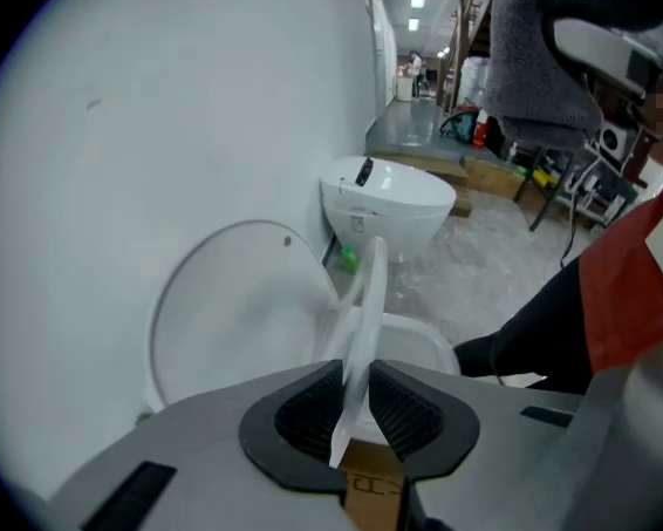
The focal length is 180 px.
In this picture, how far from the camera is point (356, 175)? Answer in centimeters.

77.2 centimetres or so.

Compare the depth of point (367, 116) and point (281, 276). Which is farther?

Point (367, 116) is more distant.

How far away does point (218, 272) sit from the point where this was shot? Answer in centimeters.

I'd say 18.7 centimetres.

Next, the distance between point (218, 272) and point (281, 276). Answer in centimeters.

Estimated: 11.3 centimetres.

I'm checking: point (313, 193) further than 200 centimetres from the camera? (Y/N)

N

What distance is point (458, 133) from the camera at? Answer in centimeters.

The depth is 144.3 centimetres.

what depth is point (361, 176) at
Answer in centimeters.

The depth is 76.3 centimetres.

